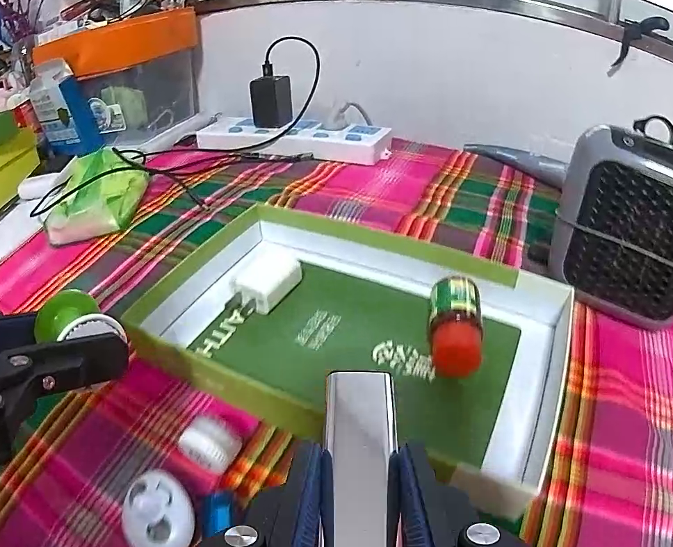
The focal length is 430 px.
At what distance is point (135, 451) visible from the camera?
0.650 ft

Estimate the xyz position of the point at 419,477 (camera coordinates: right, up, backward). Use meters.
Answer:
(0.020, -0.048, -0.093)

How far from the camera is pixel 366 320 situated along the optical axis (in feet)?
0.886

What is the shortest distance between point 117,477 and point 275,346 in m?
0.122

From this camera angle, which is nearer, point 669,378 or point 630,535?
point 630,535

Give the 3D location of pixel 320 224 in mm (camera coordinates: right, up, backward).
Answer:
(-12, 36, -312)

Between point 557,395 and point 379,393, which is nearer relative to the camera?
point 379,393

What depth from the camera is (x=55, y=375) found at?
11.9cm

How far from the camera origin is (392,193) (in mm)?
424

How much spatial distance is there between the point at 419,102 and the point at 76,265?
0.522 meters

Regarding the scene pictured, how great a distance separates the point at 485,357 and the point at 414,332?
47 mm

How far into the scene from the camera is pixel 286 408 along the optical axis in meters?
0.190

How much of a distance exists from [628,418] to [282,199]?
0.337 m

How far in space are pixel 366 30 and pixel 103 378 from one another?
621mm

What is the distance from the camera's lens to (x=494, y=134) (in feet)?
1.976

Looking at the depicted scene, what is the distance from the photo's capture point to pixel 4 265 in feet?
1.219

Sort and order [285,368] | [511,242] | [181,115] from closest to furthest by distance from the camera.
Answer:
[285,368]
[511,242]
[181,115]

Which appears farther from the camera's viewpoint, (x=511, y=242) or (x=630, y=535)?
(x=511, y=242)

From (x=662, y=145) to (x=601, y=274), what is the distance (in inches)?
4.00

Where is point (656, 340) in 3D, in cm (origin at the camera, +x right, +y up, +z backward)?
(23.8, -4.0, -25.1)

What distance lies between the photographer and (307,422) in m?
0.189

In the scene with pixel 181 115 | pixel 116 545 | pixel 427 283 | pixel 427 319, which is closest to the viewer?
pixel 116 545

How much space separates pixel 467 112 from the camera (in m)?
0.600
